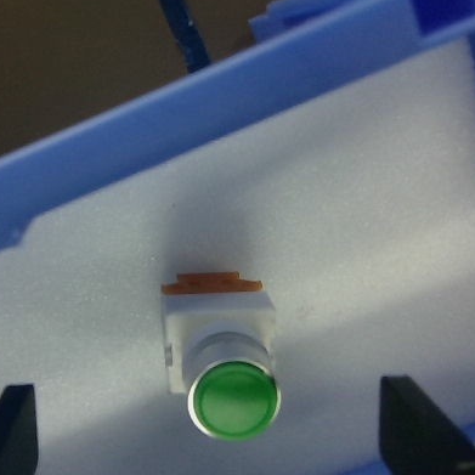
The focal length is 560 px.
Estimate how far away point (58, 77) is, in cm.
22.4
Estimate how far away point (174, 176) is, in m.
0.216
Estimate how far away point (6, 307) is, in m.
0.224
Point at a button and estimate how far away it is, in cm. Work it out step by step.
Location: (228, 385)
Edges: (191, 403), (277, 398)
Apparent span = √((277 − 191)² + (403 − 398)²) = 86 px
True span ≈ 2.7 cm
Distance = focal length × true span / apparent span = 560 × 2.7 / 86 = 17.6 cm
